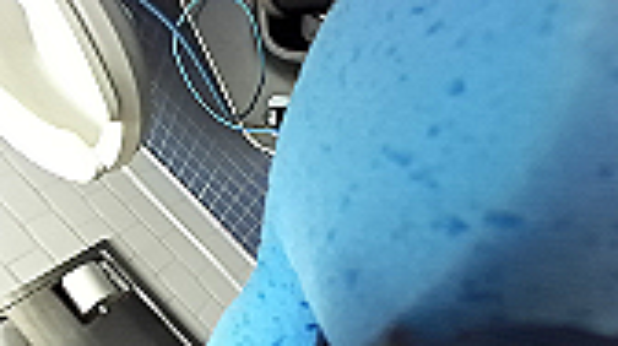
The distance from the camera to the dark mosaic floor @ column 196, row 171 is 108.2cm.
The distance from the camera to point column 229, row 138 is 95.9cm.
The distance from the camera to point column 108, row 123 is 52.0cm.
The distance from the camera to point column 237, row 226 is 109.8cm.
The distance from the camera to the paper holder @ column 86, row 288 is 88.0cm.
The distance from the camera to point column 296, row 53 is 39.0cm.
